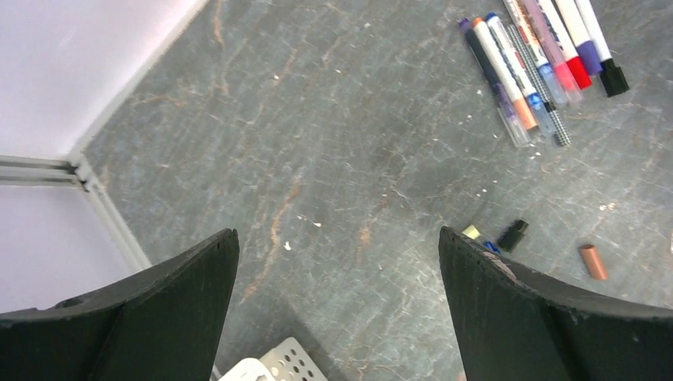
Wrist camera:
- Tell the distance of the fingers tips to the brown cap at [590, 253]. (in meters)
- The brown cap at [590, 253] is 0.284 m away.
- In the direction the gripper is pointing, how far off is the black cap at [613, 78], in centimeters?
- About 19.4 cm along the axis.
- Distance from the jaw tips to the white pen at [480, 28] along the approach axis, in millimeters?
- That'd be 260 mm.
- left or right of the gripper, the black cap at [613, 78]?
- That's right.
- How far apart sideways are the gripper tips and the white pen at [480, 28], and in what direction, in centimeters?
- Roughly 14.2 cm to the right.
